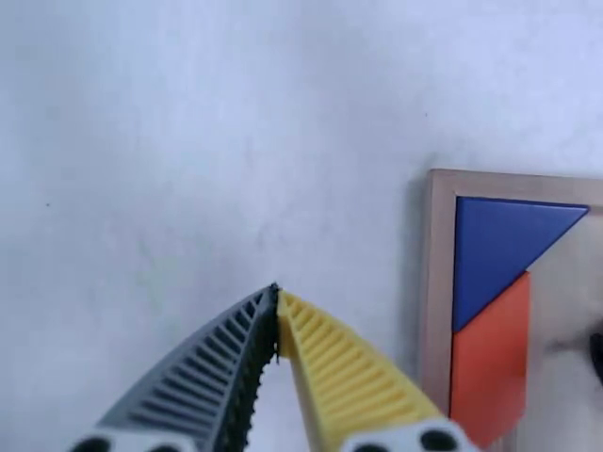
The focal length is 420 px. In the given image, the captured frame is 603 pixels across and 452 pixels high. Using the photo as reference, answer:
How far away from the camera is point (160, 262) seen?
15.7cm

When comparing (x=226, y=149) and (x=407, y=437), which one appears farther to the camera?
(x=226, y=149)

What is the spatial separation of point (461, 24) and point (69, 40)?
0.497ft

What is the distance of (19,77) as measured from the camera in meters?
0.164

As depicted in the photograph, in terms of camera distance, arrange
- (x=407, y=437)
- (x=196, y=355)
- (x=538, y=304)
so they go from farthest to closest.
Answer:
(x=538, y=304), (x=196, y=355), (x=407, y=437)

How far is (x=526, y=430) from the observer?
15.0 cm

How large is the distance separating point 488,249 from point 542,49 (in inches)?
3.25

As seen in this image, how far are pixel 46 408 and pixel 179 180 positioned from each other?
95mm

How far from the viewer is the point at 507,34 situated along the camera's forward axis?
16.5 cm

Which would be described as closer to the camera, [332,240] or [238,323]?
[238,323]

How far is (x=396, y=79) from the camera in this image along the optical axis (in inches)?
6.43

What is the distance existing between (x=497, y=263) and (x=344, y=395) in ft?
0.291

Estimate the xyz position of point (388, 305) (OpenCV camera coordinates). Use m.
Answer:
(0.032, 0.028, 0.155)

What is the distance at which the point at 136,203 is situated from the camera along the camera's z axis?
0.159 metres

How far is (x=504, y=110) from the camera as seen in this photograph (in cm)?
16.2

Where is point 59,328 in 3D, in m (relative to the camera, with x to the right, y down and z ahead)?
(-0.088, 0.036, 0.155)

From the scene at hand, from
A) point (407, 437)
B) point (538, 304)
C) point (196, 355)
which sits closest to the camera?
point (407, 437)

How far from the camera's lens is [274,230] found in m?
0.158

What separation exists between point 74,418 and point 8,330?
0.040m

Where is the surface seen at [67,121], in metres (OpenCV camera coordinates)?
(-0.089, -0.040, 0.162)

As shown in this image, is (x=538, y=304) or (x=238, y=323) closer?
(x=238, y=323)

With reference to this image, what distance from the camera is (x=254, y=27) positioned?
165 mm
